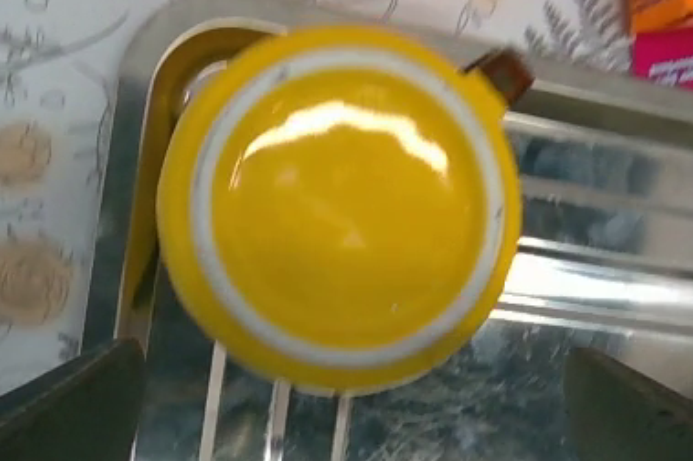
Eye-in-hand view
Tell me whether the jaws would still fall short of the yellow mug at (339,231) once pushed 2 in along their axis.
no

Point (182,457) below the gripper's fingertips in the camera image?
yes

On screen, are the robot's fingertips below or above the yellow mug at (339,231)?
below

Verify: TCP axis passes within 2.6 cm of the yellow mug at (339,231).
yes

